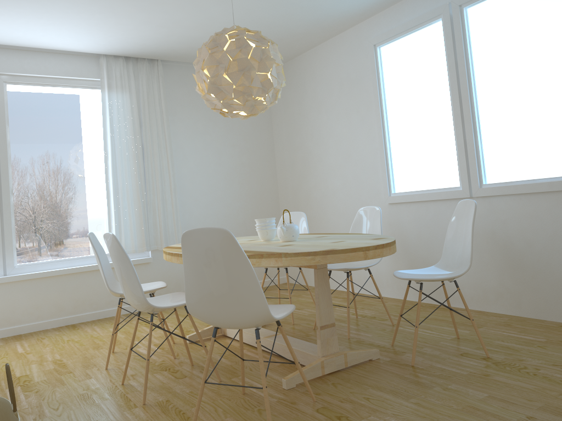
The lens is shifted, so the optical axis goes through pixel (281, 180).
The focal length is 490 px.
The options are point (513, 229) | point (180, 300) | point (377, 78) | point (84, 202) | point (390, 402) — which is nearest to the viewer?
point (390, 402)

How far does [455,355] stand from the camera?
2843 mm

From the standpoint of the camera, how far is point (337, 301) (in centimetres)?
470

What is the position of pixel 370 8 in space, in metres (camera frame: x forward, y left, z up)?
(4.47, -0.82, 1.58)

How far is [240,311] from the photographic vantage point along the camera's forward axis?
6.78 feet

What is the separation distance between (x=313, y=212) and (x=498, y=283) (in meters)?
2.34

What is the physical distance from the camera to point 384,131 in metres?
4.57

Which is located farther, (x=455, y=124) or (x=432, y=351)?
(x=455, y=124)

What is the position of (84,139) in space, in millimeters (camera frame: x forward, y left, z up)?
(5050, 2046, 420)

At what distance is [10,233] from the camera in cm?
458

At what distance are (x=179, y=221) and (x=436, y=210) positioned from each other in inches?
108

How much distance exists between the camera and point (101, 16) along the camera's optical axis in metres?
4.13

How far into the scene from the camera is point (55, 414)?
2.50 metres

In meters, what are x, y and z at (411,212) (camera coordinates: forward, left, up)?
(4.37, -1.18, -0.30)

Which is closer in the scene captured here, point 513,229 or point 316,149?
point 513,229

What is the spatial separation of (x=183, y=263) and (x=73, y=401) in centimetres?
120

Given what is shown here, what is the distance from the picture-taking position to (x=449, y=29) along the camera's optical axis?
3.90 metres

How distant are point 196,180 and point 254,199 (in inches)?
31.7

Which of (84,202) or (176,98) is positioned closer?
(84,202)

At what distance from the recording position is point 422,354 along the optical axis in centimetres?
292

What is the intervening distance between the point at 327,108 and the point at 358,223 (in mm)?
1772

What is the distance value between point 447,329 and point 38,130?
4138 millimetres

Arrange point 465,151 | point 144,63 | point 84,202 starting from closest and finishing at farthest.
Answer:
point 465,151 < point 84,202 < point 144,63
